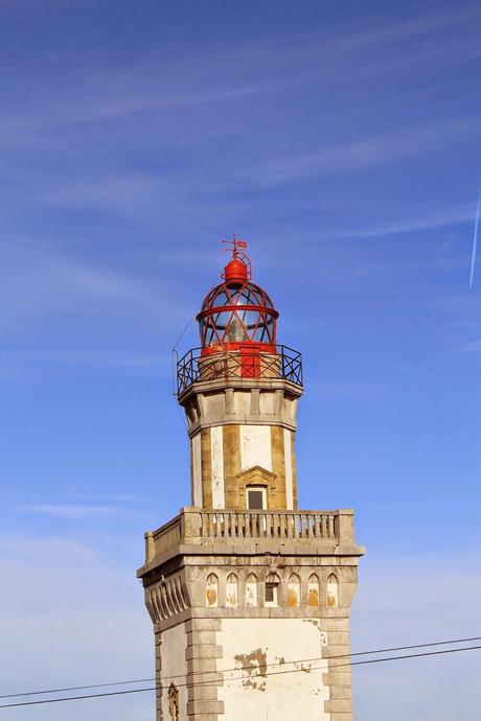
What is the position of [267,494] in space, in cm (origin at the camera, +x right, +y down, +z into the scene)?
(79, 397, 4531)

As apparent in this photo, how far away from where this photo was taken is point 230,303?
47062 mm

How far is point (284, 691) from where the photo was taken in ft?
139

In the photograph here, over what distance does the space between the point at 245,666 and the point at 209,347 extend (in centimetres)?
997

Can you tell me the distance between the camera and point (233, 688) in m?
42.1

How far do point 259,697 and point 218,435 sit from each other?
26.1 ft

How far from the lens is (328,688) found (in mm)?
42875

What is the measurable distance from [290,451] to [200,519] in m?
4.31

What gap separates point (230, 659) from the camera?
4231 cm

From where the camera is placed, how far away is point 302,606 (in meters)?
43.3

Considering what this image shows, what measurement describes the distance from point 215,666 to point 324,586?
3925 mm

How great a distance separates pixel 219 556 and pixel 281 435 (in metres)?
4.79

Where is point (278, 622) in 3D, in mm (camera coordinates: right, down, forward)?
(1068, 7330, 42969)

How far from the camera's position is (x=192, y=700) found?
42062mm

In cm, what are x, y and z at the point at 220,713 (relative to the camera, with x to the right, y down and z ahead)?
(-56, 961, 4181)

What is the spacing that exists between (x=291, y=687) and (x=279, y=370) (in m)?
9.69

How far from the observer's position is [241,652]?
4244 centimetres

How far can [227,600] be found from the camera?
42.8 metres
